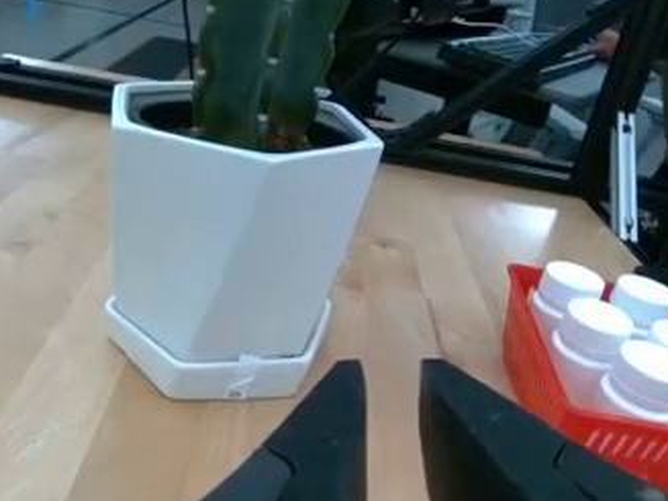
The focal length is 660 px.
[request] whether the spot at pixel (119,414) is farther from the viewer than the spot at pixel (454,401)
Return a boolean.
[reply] True
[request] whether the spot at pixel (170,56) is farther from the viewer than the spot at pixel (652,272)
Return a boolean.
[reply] True
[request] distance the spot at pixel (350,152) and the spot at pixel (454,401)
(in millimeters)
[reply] 239
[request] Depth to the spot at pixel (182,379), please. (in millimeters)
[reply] 338
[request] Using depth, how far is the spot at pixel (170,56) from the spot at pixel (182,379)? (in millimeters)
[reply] 3432
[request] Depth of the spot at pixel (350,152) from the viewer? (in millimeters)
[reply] 316
